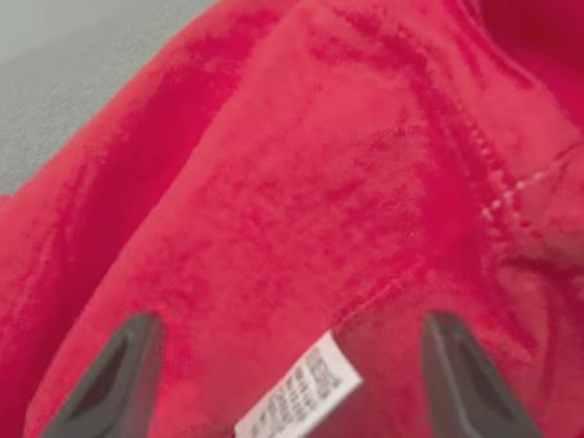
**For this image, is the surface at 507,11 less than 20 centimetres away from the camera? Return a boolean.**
true

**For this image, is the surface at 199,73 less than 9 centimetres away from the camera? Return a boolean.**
false

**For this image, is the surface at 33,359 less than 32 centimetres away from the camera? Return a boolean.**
true

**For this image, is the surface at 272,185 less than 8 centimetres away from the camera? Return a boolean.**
false

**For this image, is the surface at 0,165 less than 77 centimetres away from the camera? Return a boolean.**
true

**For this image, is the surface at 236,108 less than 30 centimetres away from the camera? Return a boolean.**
true

